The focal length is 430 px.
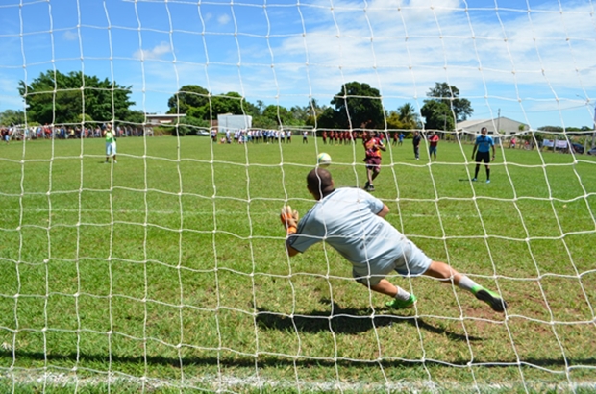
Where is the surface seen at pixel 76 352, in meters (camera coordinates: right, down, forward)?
(-1.67, 1.17, 3.22)

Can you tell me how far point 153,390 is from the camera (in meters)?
2.79

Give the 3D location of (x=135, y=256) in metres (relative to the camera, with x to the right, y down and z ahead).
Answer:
(-1.99, 0.72, 5.24)

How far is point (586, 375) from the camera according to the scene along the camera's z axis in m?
2.89

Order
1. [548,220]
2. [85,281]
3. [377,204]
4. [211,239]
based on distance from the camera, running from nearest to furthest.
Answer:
1. [377,204]
2. [85,281]
3. [211,239]
4. [548,220]

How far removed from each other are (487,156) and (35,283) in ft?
37.2

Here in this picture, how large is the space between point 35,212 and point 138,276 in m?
4.36

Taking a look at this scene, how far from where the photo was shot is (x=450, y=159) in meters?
24.4

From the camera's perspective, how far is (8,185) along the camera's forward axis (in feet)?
36.9

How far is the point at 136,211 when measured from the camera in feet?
25.6

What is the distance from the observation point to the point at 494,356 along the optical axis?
315 centimetres

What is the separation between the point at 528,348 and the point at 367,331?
1.20 metres

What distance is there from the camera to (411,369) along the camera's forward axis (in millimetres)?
3012

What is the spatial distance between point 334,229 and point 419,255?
2.53ft

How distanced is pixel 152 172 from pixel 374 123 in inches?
401

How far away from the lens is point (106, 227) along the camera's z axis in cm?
657

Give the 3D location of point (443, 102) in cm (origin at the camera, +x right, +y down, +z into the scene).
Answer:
(135, -88, 398)

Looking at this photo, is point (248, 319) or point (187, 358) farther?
point (248, 319)

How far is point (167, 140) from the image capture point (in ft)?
126

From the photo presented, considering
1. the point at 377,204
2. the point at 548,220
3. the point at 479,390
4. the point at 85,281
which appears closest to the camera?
the point at 479,390

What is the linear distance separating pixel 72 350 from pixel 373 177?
8632 mm

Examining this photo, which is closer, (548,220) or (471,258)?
(471,258)

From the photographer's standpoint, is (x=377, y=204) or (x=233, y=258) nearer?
(x=377, y=204)
